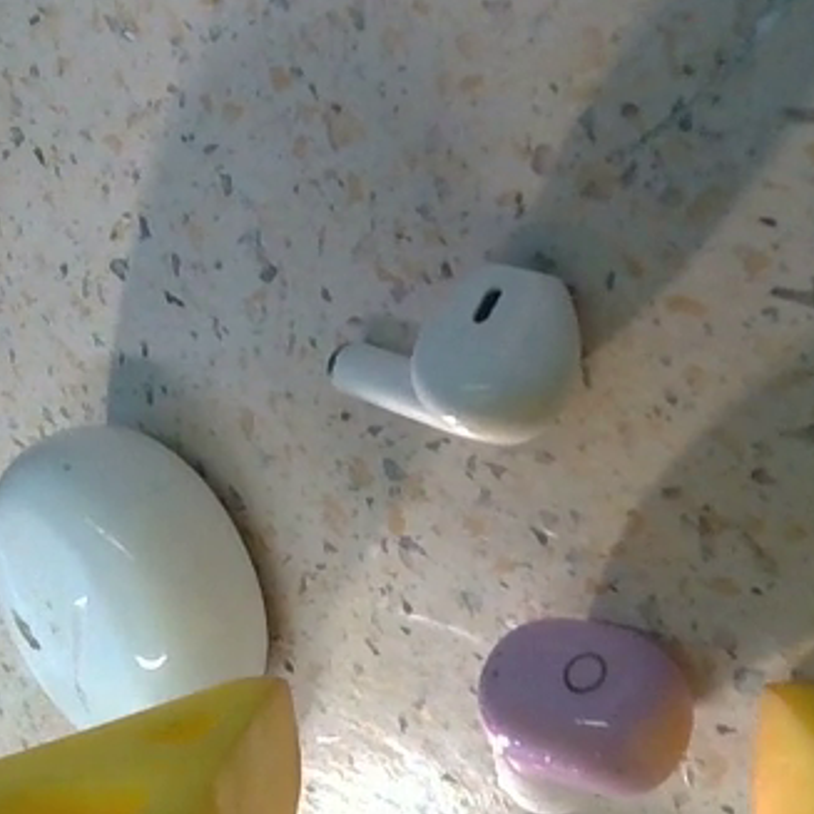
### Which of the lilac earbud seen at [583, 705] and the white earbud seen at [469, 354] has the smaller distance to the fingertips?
The lilac earbud.

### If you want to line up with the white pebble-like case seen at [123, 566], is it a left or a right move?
Left.

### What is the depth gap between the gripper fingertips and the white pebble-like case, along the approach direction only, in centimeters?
3.0 cm.

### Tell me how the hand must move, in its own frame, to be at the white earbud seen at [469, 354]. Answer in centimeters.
0.5 cm to the left, 3.5 cm up, 1.0 cm forward.

